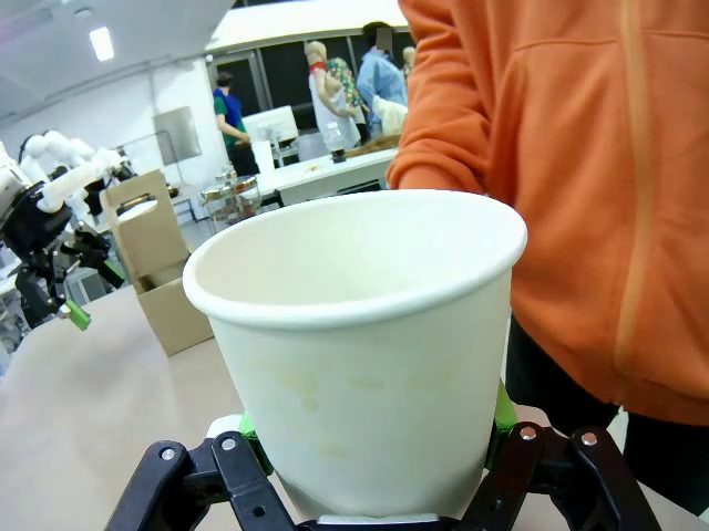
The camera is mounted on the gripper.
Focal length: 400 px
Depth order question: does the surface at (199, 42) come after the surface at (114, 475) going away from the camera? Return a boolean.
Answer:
true
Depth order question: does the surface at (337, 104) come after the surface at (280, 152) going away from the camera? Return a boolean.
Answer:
false
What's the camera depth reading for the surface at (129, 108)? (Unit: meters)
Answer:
5.05 m
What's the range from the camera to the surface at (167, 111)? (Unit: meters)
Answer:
5.36 m
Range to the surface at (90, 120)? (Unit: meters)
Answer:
4.80 m
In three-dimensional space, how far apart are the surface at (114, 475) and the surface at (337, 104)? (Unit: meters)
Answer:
3.02 m
